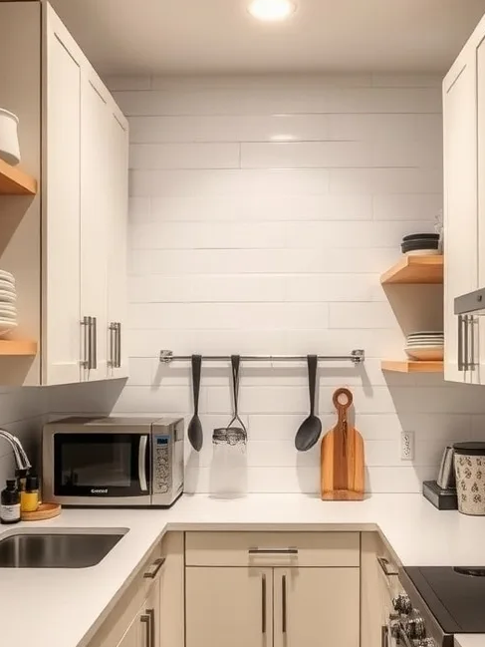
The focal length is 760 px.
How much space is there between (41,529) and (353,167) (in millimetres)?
1922

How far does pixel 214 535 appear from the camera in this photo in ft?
8.64

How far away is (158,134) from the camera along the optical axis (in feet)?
10.9

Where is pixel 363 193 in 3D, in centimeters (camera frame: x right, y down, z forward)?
(51, -55, 326)

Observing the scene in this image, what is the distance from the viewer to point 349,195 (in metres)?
3.26

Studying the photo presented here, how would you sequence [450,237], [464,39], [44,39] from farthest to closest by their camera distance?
[464,39]
[450,237]
[44,39]

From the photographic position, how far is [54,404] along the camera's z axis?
330cm

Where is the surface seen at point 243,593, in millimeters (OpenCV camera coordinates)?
(3, 956, 2614)

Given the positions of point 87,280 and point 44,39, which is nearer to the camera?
point 44,39

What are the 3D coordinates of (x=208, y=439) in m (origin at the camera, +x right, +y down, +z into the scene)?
(-0.15, 0.50, 3.23)

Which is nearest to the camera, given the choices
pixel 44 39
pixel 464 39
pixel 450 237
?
pixel 44 39

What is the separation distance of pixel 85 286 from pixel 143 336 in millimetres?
833

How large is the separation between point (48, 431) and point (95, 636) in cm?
128

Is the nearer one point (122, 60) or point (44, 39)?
point (44, 39)

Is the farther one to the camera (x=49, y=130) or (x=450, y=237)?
(x=450, y=237)

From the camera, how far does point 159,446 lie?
286 centimetres

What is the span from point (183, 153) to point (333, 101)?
2.20ft

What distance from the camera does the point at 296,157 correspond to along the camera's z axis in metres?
3.27

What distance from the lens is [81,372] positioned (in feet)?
7.87

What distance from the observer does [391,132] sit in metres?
3.27

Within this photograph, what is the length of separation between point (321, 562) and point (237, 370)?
0.93 m

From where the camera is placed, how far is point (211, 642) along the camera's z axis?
8.54 ft

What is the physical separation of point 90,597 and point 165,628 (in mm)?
934
